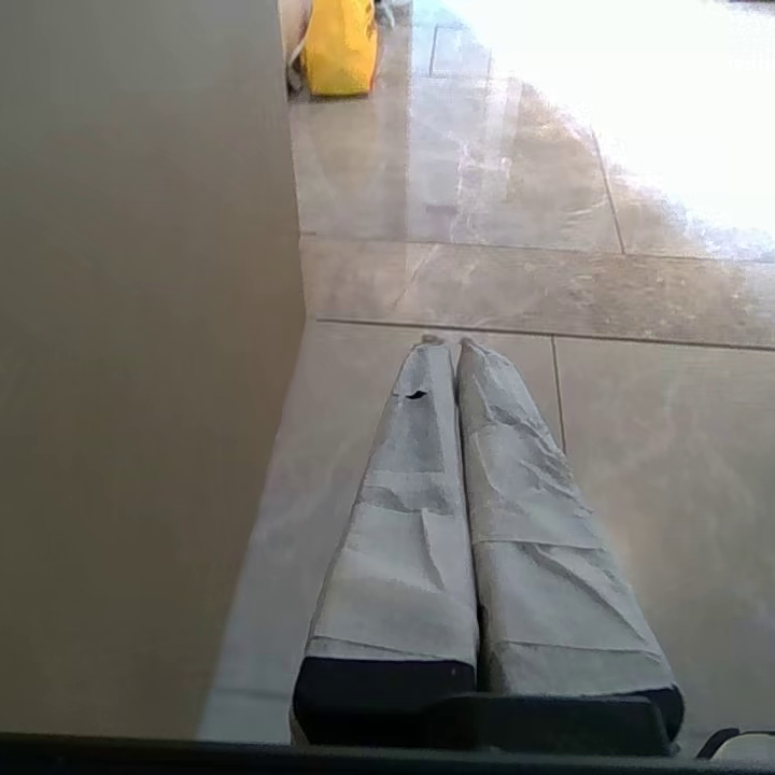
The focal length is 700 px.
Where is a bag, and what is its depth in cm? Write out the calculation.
Pixel: (339, 39)
Endpoints: (304, 48), (377, 48)
Size in pixels = 377 − 304 = 73 px
Physical size ≈ 18.5 cm
Distance = focal length × physical size / size in pixels = 700 × 18.5 / 73 = 177.4 cm
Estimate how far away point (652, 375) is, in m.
1.08
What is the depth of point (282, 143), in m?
0.93
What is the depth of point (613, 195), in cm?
145.8
